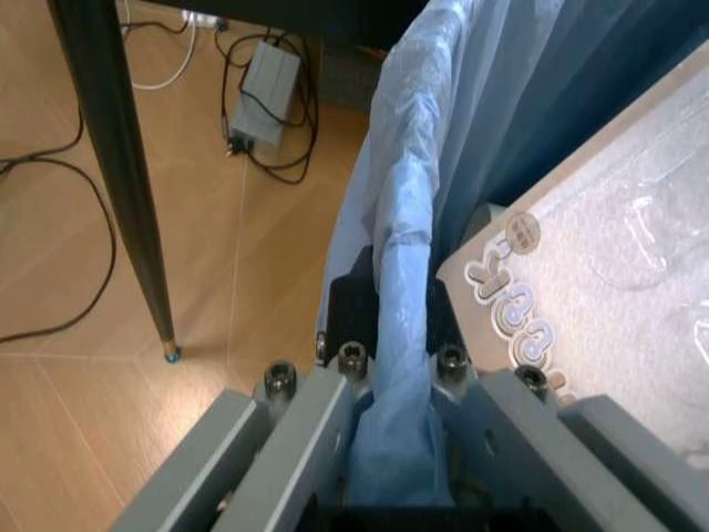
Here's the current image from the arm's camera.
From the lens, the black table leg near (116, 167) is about 356 millimeters away.
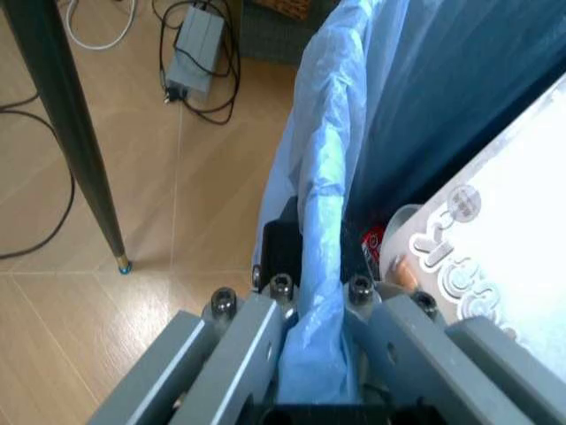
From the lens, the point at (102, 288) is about 708 millimeters away.
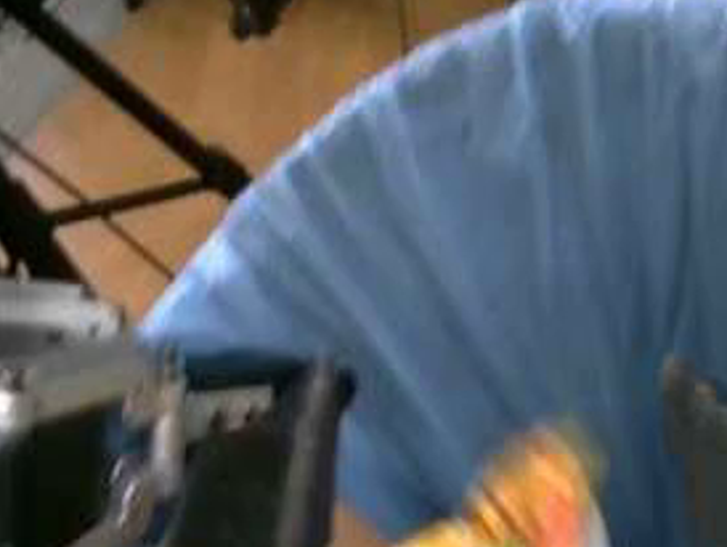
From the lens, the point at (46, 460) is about 179 millimeters away.
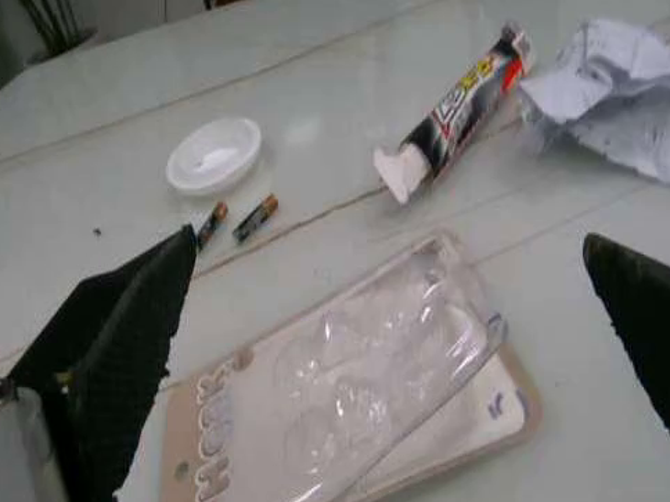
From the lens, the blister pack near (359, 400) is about 220 millimeters away.
